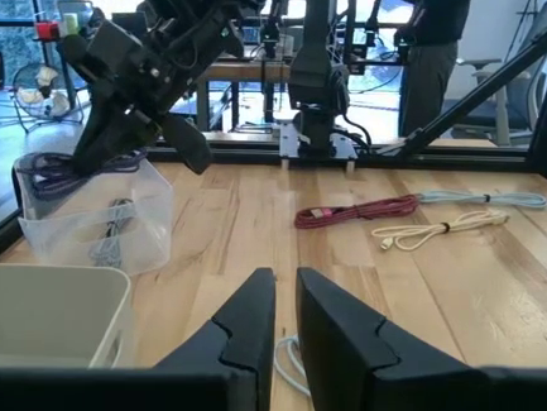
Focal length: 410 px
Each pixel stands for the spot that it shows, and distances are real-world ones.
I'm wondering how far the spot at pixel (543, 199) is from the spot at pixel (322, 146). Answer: About 33 centimeters
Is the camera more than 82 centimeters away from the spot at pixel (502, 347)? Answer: No
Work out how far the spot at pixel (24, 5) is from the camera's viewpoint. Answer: About 401 centimeters
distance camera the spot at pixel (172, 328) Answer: About 34 centimeters
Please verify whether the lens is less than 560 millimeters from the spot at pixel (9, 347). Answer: Yes
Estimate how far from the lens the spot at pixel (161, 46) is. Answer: About 37 centimeters
